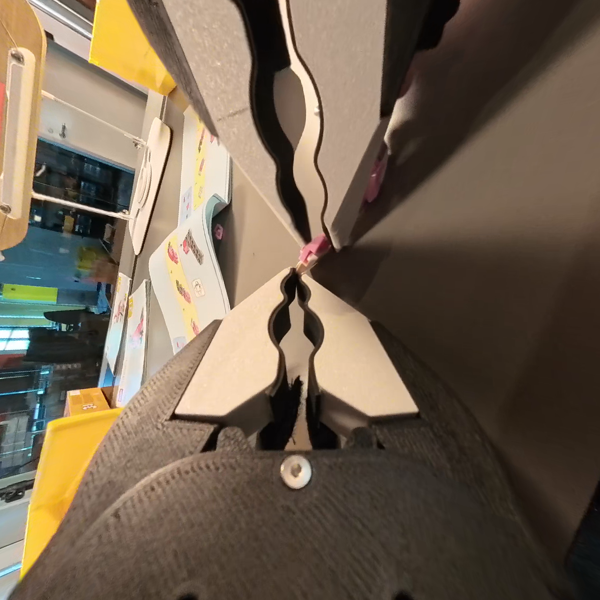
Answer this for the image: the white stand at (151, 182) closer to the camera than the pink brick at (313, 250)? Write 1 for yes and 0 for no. 0
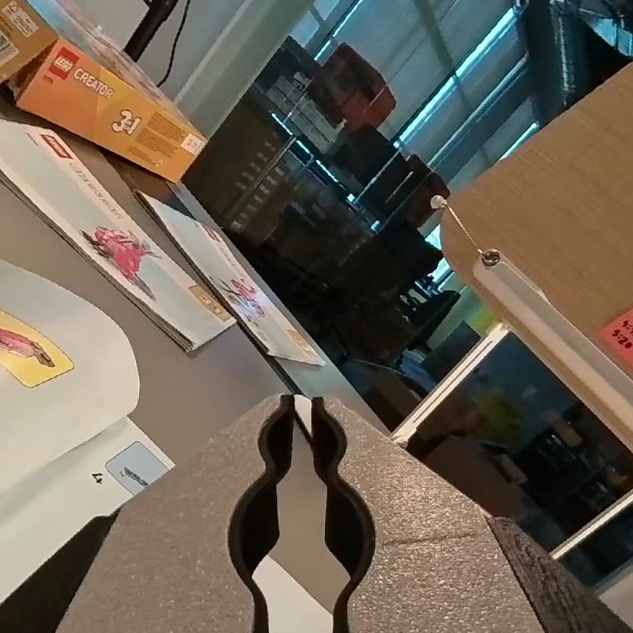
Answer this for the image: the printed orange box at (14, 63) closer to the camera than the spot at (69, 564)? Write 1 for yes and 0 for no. 0
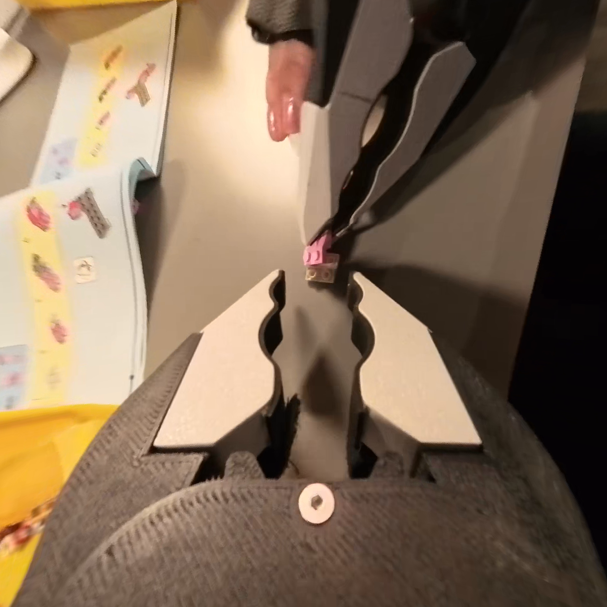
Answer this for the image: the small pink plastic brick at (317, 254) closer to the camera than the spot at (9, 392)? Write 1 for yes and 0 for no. 1
